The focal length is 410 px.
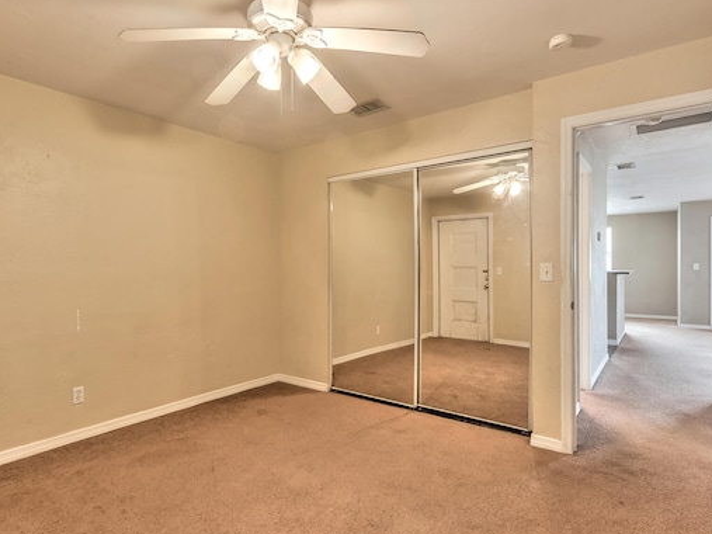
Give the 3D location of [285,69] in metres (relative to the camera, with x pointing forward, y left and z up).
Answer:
(2.63, 0.46, 1.27)

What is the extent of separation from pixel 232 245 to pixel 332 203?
1.07 meters

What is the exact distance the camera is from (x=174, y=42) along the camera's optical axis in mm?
2214

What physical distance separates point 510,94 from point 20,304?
12.0 ft

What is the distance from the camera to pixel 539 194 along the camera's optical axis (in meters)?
2.87

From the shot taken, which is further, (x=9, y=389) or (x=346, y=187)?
(x=346, y=187)

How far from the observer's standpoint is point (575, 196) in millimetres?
2797

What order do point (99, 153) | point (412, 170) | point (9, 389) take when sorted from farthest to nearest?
point (412, 170) → point (99, 153) → point (9, 389)

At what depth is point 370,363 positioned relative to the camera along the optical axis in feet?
13.7

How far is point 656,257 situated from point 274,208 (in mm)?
9049

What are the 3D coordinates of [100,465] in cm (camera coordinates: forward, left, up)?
(249, 160, -125)

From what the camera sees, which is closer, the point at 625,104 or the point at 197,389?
the point at 625,104

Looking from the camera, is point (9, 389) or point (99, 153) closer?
point (9, 389)

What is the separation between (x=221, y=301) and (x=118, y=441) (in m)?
1.43

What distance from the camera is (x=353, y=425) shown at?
10.5 ft

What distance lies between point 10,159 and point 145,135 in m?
0.96

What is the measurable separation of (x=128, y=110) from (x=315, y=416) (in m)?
2.87

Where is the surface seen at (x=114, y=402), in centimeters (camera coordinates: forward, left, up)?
(307, 186, -104)

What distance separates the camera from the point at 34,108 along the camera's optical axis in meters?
2.66

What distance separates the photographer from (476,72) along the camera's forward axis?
270 cm

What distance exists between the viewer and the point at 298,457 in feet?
8.69

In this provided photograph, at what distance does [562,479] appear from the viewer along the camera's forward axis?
7.93 ft

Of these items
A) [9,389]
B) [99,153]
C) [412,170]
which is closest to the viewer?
[9,389]
